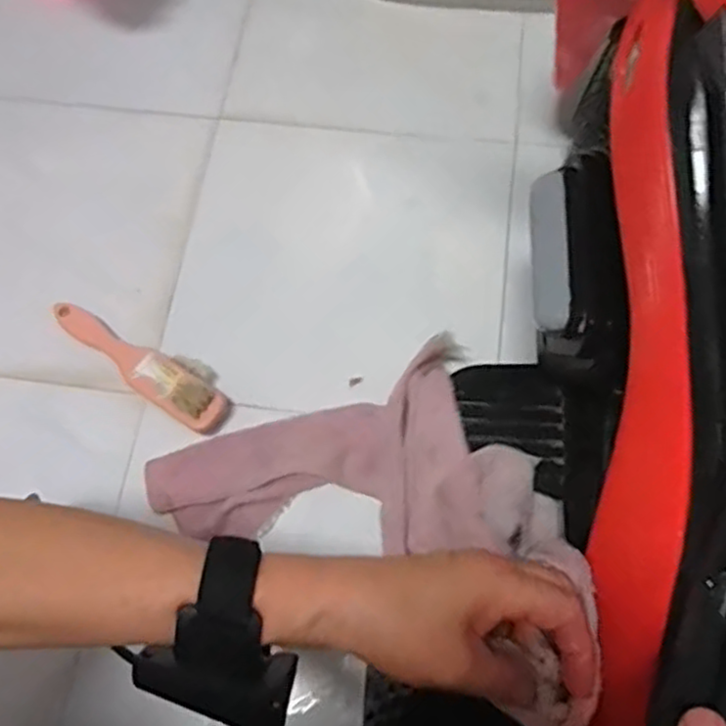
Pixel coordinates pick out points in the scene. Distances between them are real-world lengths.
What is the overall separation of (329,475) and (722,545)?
1.140ft

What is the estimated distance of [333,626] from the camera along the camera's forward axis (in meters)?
0.310

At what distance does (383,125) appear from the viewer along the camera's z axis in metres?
0.725

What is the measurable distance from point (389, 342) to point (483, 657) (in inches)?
17.67

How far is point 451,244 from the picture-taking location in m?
0.729

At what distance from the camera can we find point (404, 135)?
725mm

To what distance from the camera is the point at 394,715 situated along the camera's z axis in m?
0.345

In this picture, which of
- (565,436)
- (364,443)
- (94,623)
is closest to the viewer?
(94,623)

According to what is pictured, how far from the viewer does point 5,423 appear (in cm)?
61.2

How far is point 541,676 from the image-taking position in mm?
337

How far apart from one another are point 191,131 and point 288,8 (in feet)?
0.552

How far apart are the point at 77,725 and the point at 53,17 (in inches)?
28.34

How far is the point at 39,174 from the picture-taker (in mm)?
749

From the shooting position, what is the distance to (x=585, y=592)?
350 millimetres

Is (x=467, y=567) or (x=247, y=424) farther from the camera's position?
(x=247, y=424)

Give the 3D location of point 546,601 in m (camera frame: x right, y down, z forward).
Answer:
(0.082, 0.107, 0.324)

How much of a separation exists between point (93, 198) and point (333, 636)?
1.933ft

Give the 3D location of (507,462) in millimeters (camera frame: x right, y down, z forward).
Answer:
(97, 67, 487)

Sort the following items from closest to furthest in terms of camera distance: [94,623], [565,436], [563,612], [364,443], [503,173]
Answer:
[94,623] → [563,612] → [565,436] → [364,443] → [503,173]

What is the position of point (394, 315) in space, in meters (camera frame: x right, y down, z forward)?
(0.033, -0.049, 0.740)

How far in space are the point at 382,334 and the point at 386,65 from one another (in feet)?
0.902

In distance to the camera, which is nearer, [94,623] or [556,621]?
[94,623]

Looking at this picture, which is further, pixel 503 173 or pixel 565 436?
pixel 503 173
